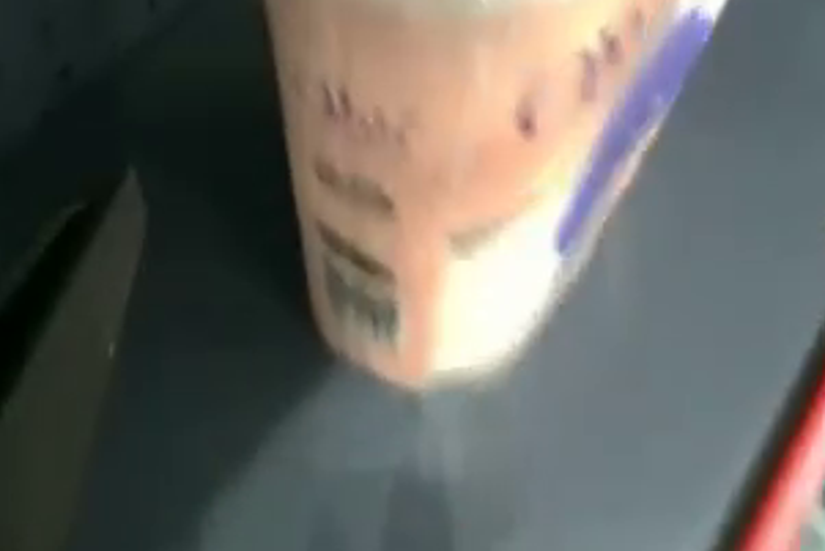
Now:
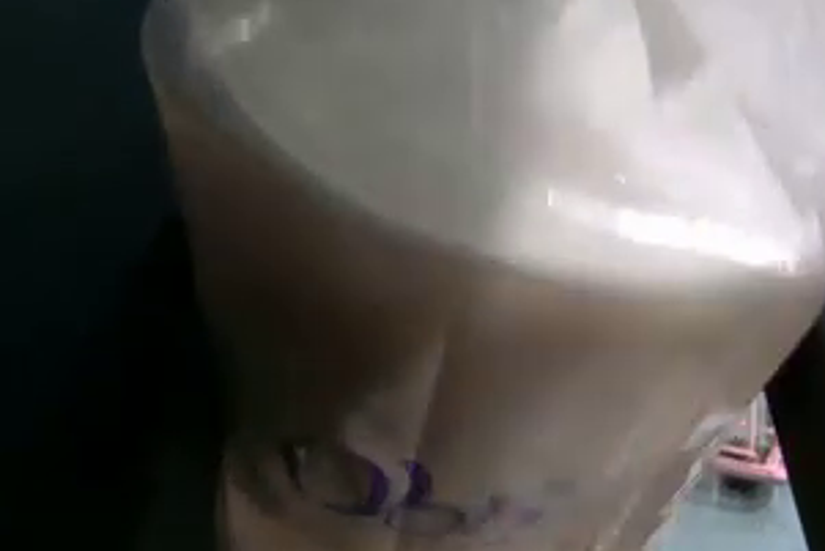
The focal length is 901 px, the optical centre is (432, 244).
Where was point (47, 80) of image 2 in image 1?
hidden
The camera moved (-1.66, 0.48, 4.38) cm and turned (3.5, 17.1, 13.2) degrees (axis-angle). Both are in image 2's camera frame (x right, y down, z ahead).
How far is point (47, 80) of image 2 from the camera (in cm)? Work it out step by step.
Match in image 1: hidden, so can't triangulate
Depth ≈ 32.2 cm
